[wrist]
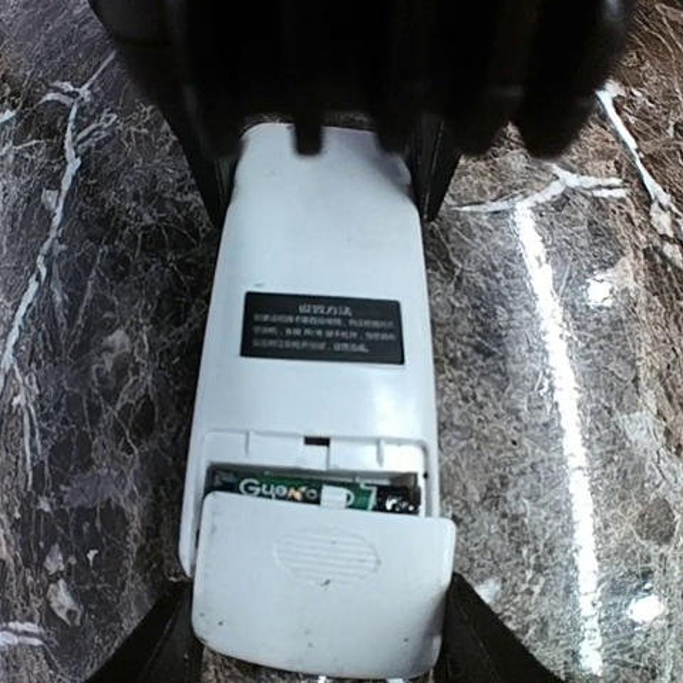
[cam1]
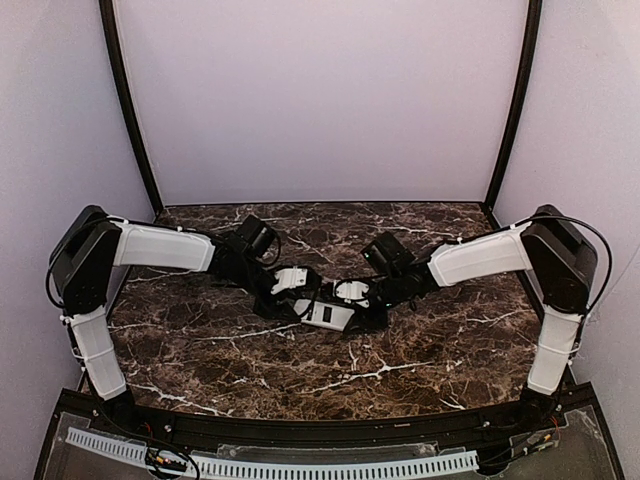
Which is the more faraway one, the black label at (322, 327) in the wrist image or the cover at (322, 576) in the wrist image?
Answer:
The black label
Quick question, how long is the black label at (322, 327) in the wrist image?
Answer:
37 mm
